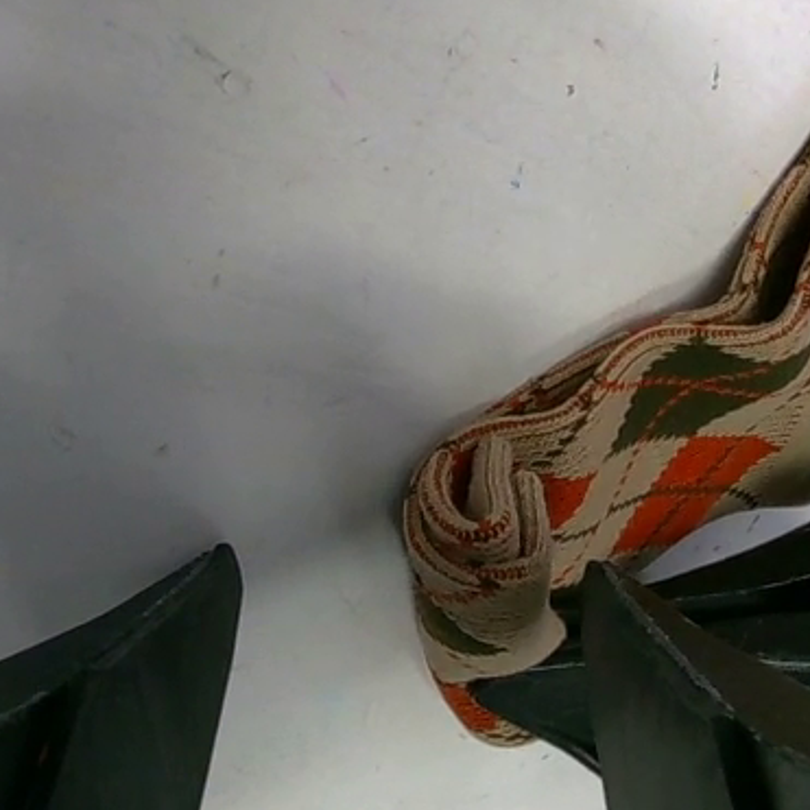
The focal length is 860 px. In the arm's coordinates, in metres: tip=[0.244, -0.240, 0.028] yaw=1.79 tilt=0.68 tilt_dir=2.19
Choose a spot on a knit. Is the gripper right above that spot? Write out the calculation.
Knit: pixel (704, 413)
Spot straight below the gripper: (347, 513)
Error right in the picture: about 0.087 m
Error up in the picture: about -0.002 m
Picture right, in the arm's axes = (cos(yaw), sin(yaw)) = (cos(1.79), sin(1.79)) = (-0.217, 0.976)
Picture up, in the arm's axes = (-sin(yaw), cos(yaw)) = (-0.976, -0.217)
Move = error right * picture right + error up * picture up = 0.087 * (-0.217, 0.976) + (-0.002) * (-0.976, -0.217) = (-0.017, 0.085) m
New position = tip + move = (0.244, -0.240) + (-0.017, 0.085) = (0.227, -0.155) m
Length of the move = sqrt((-0.017)^2 + 0.085^2) = 0.087 m
Lined up (within 0.02 m)? 0.087 >= 0.02, so no
